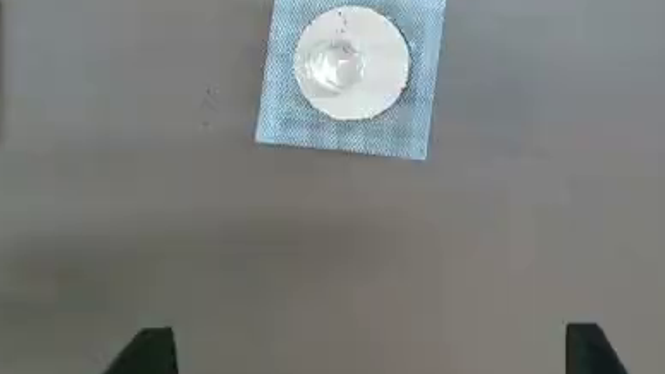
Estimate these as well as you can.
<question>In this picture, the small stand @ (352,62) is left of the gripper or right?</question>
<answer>It's left for the small stand.</answer>
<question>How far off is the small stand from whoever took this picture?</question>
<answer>Looks like 18.9 in.</answer>
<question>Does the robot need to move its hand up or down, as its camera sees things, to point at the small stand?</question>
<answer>I'd say up.</answer>
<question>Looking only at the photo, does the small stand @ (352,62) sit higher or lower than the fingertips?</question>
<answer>In the photo, the small stand @ (352,62) appears higher than the fingertips.</answer>
